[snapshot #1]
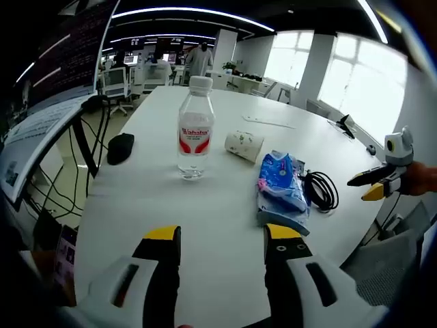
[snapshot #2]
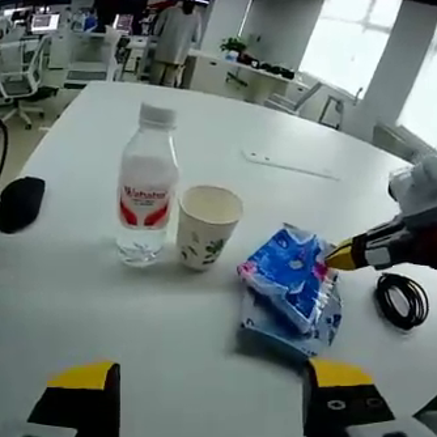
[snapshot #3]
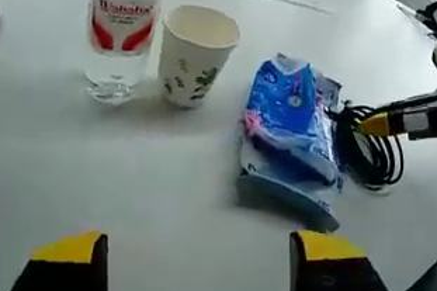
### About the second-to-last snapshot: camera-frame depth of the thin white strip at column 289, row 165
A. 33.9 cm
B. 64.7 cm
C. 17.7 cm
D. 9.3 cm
B. 64.7 cm

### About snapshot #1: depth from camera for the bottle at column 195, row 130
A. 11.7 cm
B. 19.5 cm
B. 19.5 cm

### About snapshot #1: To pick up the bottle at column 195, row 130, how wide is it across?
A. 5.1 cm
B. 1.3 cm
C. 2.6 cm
A. 5.1 cm

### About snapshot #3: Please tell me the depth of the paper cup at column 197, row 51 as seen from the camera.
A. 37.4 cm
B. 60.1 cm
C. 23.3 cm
C. 23.3 cm

